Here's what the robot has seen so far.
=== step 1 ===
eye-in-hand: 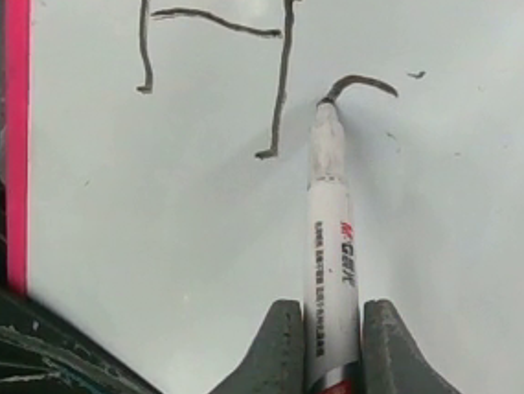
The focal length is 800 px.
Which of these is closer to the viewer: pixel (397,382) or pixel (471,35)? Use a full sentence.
Of pixel (397,382) and pixel (471,35), the one in front from the camera's view is pixel (397,382).
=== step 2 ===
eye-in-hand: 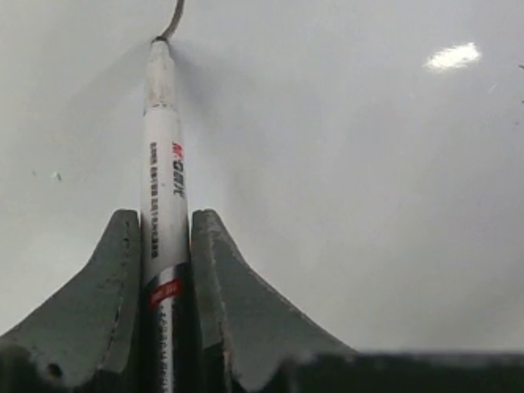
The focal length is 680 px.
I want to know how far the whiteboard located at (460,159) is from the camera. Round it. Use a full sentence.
From where the picture was taken, the whiteboard located at (460,159) is about 19 cm away.
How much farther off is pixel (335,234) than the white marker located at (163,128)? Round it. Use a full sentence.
Seen from the camera, pixel (335,234) lies further off than the white marker located at (163,128) by about 7 cm.
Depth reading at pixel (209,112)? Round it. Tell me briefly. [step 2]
The scene depth at pixel (209,112) is 19 cm.
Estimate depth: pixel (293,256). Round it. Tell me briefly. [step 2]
Measured from the camera, pixel (293,256) is 22 cm away.
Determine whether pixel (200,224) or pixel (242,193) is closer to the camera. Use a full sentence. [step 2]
Comparing pixel (200,224) and pixel (242,193), the smaller distance from the camera belongs to pixel (200,224).
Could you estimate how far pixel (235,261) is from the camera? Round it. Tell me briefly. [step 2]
The distance between the lens and pixel (235,261) is 11 cm.
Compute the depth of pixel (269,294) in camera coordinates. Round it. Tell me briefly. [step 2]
In camera coordinates, pixel (269,294) has a depth of 10 cm.
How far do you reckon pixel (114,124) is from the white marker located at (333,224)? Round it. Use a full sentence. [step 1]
The direct distance between pixel (114,124) and the white marker located at (333,224) works out to 8 cm.
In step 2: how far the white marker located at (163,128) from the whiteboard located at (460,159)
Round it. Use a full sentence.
The distance separating the white marker located at (163,128) and the whiteboard located at (460,159) is roughly 9 cm.
